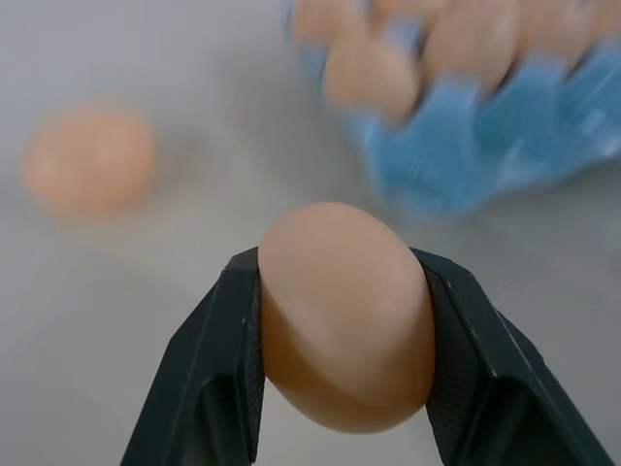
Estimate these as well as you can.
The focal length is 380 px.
**Question:** Need depth of the surface at [473, 146] from the camera. In m, please. A rough figure will do.
**Answer:** Approx. 0.17 metres.

**Question:** Need depth of the surface at [404, 175] from the camera. In m, please. A rough figure will do.
**Answer:** Approx. 0.17 metres.

**Question:** Need depth of the surface at [371, 68] from the camera. In m, please. A rough figure will do.
**Answer:** Approx. 0.16 metres.

**Question:** Need depth of the surface at [364, 350] from the camera. In m, please. A rough figure will do.
**Answer:** Approx. 0.07 metres.

**Question:** Need depth of the surface at [145, 160] from the camera. In m, please. A rough figure will do.
**Answer:** Approx. 0.16 metres.

